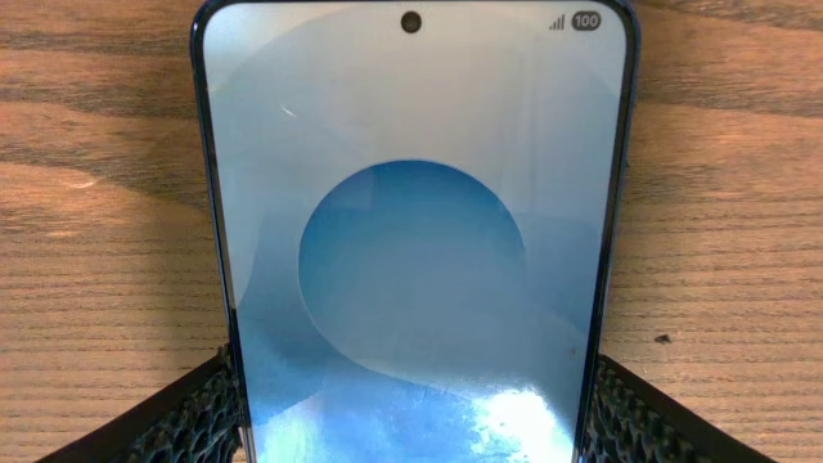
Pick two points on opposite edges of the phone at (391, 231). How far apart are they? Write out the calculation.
Real size ≈ 7.5 cm
Edges: (216, 231), (611, 231)
Size in the image = 611 − 216 = 395 px
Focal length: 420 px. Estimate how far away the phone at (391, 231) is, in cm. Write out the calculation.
Depth = focal length × real size ÷ size in the image = 420 × 7.5 ÷ 395 = 8.0 cm
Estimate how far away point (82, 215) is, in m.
0.09
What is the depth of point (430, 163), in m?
0.07
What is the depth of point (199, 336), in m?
0.10
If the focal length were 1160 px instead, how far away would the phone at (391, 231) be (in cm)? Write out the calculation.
Depth = focal length × real size ÷ size in the image = 1160 × 7.5 ÷ 395 = 22.0 cm
